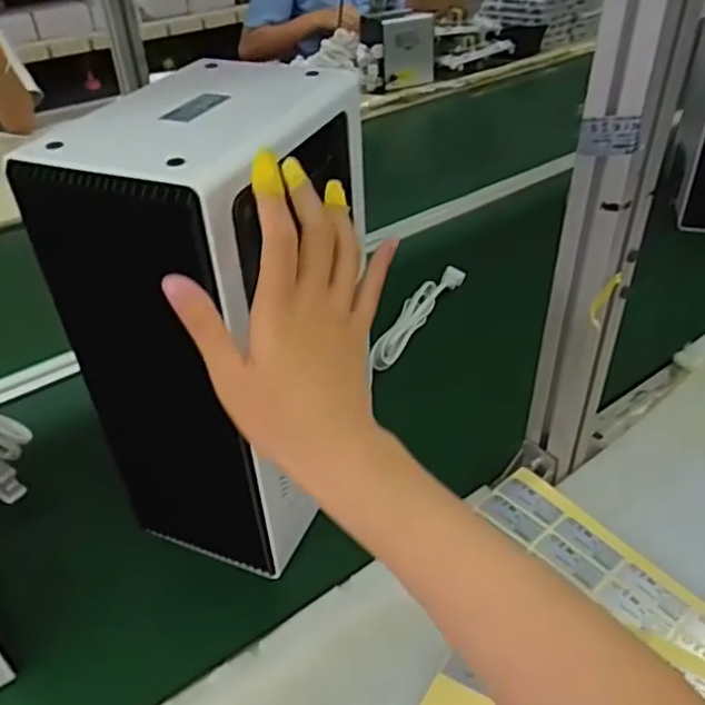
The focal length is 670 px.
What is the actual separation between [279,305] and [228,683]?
0.285 meters

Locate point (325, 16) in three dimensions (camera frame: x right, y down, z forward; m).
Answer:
(-0.071, -0.880, 1.761)

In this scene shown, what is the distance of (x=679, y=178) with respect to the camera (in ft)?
3.344

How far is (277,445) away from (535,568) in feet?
0.445

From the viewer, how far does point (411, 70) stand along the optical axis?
149.3 cm

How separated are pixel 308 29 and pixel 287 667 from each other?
5.545 ft

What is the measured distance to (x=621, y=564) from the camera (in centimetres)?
52.2

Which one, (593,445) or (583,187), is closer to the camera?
(583,187)

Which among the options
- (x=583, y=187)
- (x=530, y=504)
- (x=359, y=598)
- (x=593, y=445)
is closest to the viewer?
(x=583, y=187)

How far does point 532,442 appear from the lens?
60.1 cm

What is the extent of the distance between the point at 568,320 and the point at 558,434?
11.7 cm

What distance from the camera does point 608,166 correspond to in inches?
17.16

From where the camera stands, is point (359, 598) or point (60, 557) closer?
point (359, 598)

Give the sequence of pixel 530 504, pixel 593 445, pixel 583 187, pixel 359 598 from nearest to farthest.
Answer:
pixel 583 187 → pixel 359 598 → pixel 530 504 → pixel 593 445

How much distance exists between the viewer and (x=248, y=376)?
34.1cm

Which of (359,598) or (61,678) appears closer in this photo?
(359,598)

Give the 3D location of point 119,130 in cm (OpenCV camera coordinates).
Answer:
(-14.1, -13.4, 40.7)

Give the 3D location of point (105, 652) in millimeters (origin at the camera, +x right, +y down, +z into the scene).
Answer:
(-232, 282, 633)

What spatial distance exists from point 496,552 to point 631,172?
0.265m

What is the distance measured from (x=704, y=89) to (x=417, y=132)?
64.1 cm

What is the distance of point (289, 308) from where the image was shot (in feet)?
1.143

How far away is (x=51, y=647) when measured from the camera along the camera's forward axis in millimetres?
620

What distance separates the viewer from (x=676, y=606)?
49.9cm
